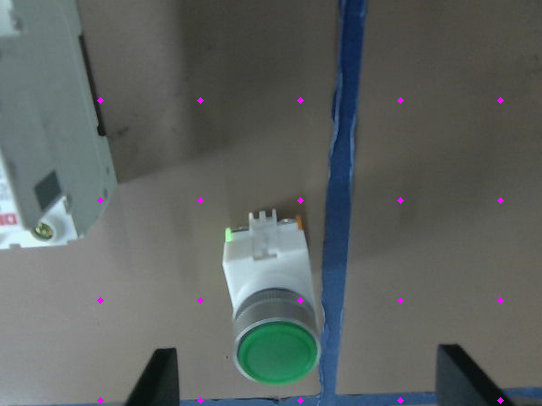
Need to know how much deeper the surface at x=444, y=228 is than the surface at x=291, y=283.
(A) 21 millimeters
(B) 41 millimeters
B
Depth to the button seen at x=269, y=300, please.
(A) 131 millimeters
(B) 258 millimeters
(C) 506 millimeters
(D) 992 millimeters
A
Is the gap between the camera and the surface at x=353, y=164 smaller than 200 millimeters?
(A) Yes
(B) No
A
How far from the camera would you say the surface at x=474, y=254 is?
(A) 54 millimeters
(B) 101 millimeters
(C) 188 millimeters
C
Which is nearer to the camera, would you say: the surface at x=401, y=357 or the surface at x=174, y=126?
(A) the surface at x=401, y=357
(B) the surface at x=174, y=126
B
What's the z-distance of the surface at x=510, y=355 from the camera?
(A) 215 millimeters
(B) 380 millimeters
A
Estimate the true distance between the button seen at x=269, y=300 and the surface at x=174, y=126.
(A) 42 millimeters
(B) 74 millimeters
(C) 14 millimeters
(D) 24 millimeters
B
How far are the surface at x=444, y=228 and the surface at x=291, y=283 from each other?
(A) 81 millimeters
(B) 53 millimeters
A
